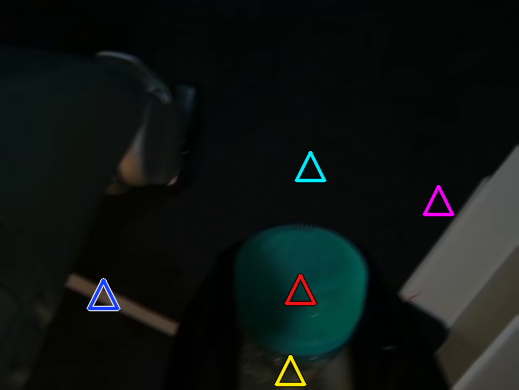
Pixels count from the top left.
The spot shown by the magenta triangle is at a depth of 619mm.
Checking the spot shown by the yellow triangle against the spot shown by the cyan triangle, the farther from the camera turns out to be the spot shown by the cyan triangle.
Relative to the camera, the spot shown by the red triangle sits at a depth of 64mm.
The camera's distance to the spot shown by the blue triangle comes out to 675mm.
